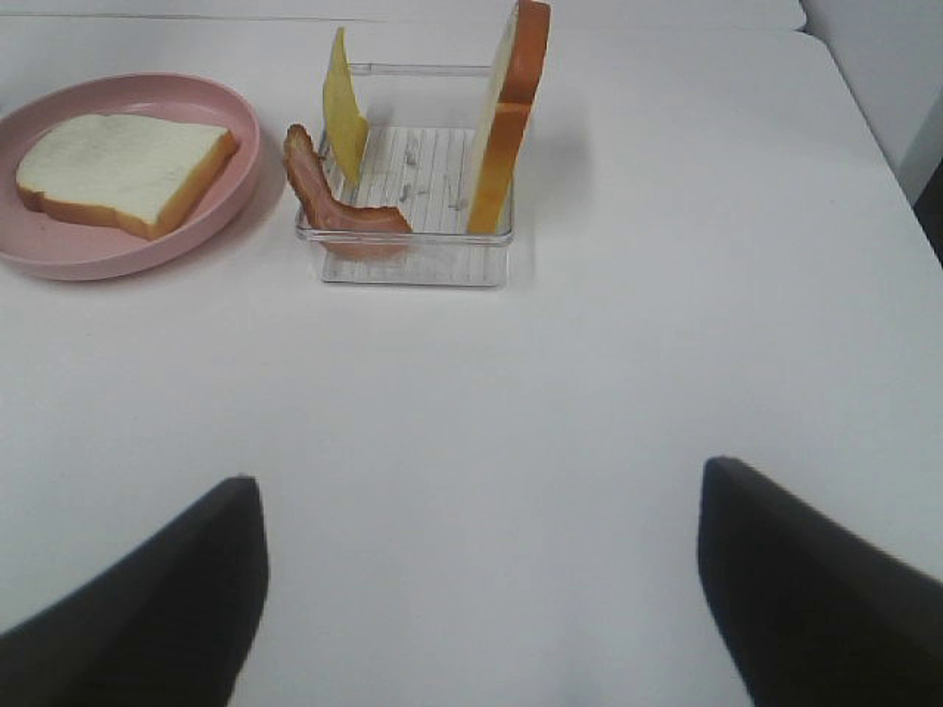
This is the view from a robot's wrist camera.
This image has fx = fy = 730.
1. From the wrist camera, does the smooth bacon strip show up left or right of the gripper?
Left.
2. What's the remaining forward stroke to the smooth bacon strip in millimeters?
Approx. 345 millimetres.
